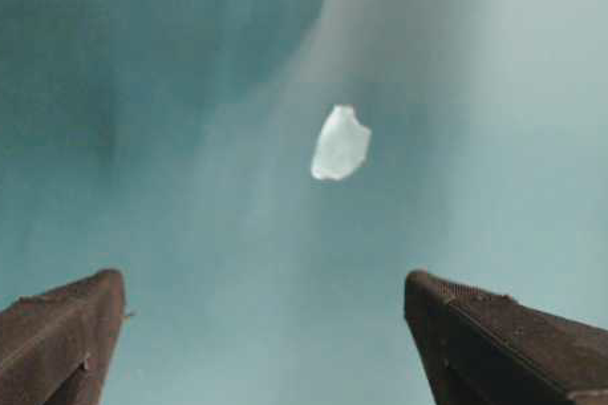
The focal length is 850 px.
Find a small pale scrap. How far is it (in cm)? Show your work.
Position in the image: (340, 142)
Edges: (332, 181), (353, 107)
Size in the image = sqrt((353 - 332)^2 + (181 - 107)^2) = 77 px
True size: about 1.8 cm
Distance from the camera = focal length * true size / size in the image = 850 * 1.8 / 77 = 19.9 cm
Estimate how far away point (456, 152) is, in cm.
20.3
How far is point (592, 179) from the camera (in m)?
0.207
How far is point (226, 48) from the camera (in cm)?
19.7
